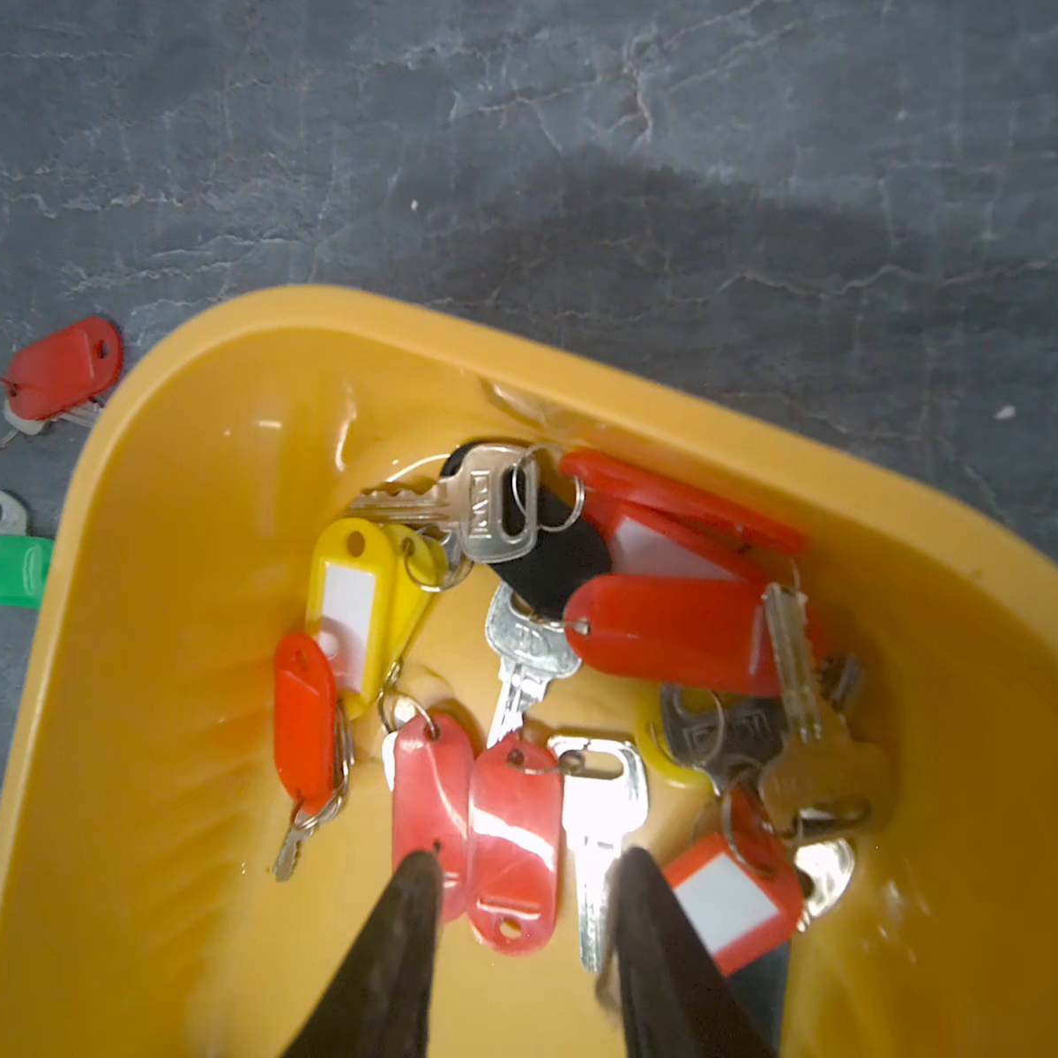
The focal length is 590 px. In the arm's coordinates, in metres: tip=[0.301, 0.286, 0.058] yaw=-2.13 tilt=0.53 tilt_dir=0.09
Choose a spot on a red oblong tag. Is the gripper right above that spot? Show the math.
Red oblong tag: at (517, 799)
Going straight down, the gripper lands at: (593, 752)
Gap right in the image ≈ -0.016 m
Gap up in the image ≈ -0.010 m
Image right, in the arm's axes = (cos(yaw), sin(yaw)) = (cos(-2.13), sin(-2.13)) = (-0.531, -0.848)
Image up, in the arm's axes = (-sin(yaw), cos(yaw)) = (0.848, -0.531)
Move = gap right × image right + gap up × image up = -0.016 × (-0.531, -0.848) + (-0.010) × (0.848, -0.531) = (0.000, 0.019) m
Goal = tip + move = (0.301, 0.286) + (0.000, 0.019) = (0.301, 0.305) m
Distance to move = √(0.000² + 0.019²) = 0.019 m
Lined up (within 0.02 m)? 0.019 < 0.02, so yes
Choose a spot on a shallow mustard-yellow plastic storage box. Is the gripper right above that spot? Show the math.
Shallow mustard-yellow plastic storage box: at (1046, 920)
Going straight down, the gripper lands at: (593, 752)
Gap right in the image ≈ 0.069 m
Gap up in the image ≈ 0.005 m (measured parallel to the ground, though from here the point appears below the landing spot)
Image right, in the arm's axes = (cos(yaw), sin(yaw)) = (cos(-2.13), sin(-2.13)) = (-0.531, -0.848)
Image up, in the arm's axes = (-sin(yaw), cos(yaw)) = (0.848, -0.531)
Move = gap right × image right + gap up × image up = 0.069 × (-0.531, -0.848) + 0.005 × (0.848, -0.531) = (-0.032, -0.061) m
Goal = tip + move = (0.301, 0.286) + (-0.032, -0.061) = (0.269, 0.225) m
Distance to move = √((-0.032)² + (-0.061)²) = 0.069 m
Lined up (within 0.02 m)? 0.069 ≥ 0.02, so no
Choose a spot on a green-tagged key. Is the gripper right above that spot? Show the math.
Green-tagged key: at (6, 563)
Going straight down, the gripper lands at: (593, 752)
Gap right in the image ≈ -0.200 m
Gap up in the image ≈ 0.032 m
Image right, in the arm's axes = (cos(yaw), sin(yaw)) = (cos(-2.13), sin(-2.13)) = (-0.531, -0.848)
Image up, in the arm's axes = (-sin(yaw), cos(yaw)) = (0.848, -0.531)
Move = gap right × image right + gap up × image up = -0.200 × (-0.531, -0.848) + 0.032 × (0.848, -0.531) = (0.133, 0.153) m
Goal = tip + move = (0.301, 0.286) + (0.133, 0.153) = (0.434, 0.439) m
Distance to move = √(0.133² + 0.153²) = 0.203 m
Lined up (within 0.02 m)? 0.203 ≥ 0.02, so no
